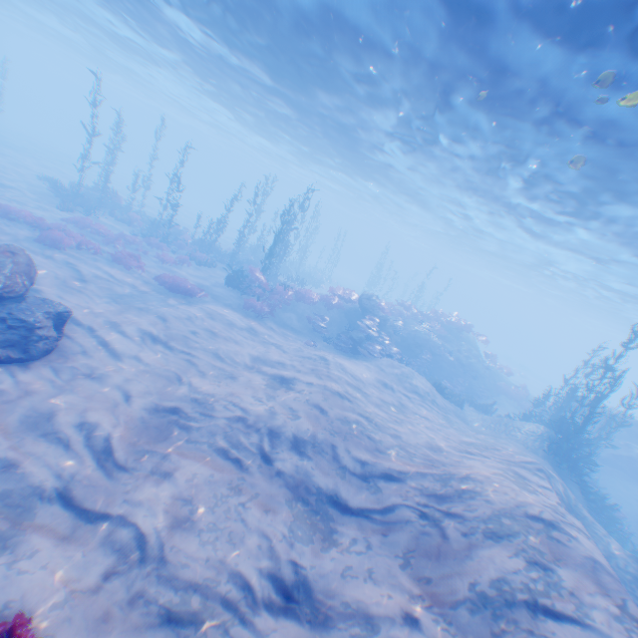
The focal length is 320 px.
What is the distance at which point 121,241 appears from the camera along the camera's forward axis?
19078 millimetres

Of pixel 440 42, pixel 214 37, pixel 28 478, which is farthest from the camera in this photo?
pixel 214 37

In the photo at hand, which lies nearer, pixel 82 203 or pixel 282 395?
pixel 282 395

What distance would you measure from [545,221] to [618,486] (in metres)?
16.7

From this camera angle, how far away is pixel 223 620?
4.67 metres

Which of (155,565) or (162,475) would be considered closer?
(155,565)

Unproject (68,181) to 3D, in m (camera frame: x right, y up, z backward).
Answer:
(-22.73, 12.43, -28.92)

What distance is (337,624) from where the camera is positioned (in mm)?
4941

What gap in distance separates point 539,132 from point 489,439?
12.3 meters

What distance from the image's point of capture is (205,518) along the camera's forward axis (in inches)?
236

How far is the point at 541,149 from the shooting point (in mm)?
12688

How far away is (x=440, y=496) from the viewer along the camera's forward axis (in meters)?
7.45

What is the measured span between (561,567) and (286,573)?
471 centimetres

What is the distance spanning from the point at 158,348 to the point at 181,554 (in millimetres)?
7448

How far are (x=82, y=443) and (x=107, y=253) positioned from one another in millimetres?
14073

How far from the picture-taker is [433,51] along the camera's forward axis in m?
10.3

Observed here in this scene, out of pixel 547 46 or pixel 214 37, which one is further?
pixel 214 37

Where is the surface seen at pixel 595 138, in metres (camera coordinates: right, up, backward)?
(9.17, 6.00, -10.57)

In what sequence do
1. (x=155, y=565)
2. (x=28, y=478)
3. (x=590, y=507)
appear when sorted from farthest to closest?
(x=590, y=507) > (x=28, y=478) > (x=155, y=565)

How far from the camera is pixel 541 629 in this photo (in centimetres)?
451

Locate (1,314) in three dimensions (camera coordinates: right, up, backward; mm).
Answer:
(-7986, 113, -8023)

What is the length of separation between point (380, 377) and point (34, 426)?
13.1 m

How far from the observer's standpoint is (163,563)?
16.8 ft
